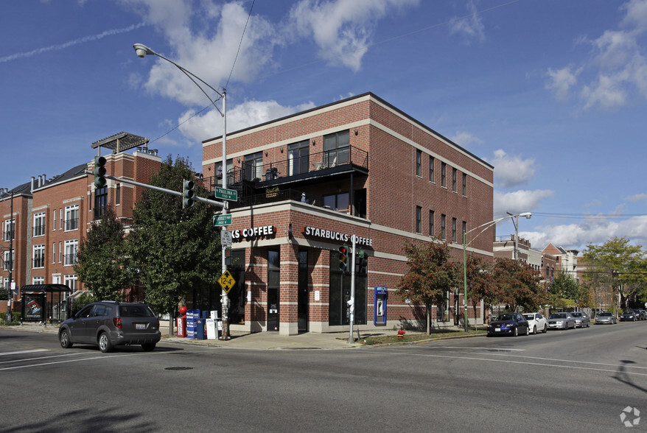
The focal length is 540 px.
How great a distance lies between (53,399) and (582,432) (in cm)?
833

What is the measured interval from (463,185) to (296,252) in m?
22.1

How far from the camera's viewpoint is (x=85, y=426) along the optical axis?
730cm

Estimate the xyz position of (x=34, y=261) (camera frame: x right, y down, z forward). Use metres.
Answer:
(-29.56, 4.56, 54.81)

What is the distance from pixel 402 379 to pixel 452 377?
137 centimetres

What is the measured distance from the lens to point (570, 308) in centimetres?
7250

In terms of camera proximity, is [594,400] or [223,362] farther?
[223,362]

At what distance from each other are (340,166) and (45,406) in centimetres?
2361

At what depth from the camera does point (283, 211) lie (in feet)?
88.1

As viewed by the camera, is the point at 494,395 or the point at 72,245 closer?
the point at 494,395

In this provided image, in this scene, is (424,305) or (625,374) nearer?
(625,374)

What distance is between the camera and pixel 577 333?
35.7 m

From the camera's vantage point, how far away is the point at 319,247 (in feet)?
92.9

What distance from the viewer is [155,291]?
24.8 m

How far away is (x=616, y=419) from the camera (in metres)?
8.05

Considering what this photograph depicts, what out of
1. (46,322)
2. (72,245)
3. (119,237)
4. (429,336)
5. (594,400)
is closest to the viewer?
(594,400)

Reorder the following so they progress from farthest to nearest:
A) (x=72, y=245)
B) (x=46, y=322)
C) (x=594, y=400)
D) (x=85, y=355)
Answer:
(x=72, y=245), (x=46, y=322), (x=85, y=355), (x=594, y=400)

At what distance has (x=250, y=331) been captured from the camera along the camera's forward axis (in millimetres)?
27688

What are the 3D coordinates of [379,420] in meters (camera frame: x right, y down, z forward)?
(0.79, 2.92, 7.65)

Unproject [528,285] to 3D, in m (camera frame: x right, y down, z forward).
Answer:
(15.90, 5.34, 41.56)

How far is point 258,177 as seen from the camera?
3709 cm

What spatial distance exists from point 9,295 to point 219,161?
19.3 m

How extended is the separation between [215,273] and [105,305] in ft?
28.7
